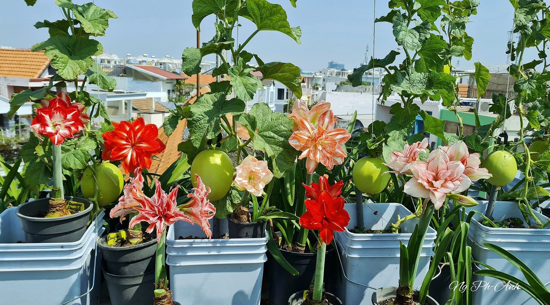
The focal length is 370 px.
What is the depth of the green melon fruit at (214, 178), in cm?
105.7
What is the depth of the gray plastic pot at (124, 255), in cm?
112.2
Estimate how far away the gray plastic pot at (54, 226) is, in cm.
111.5
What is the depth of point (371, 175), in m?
1.19
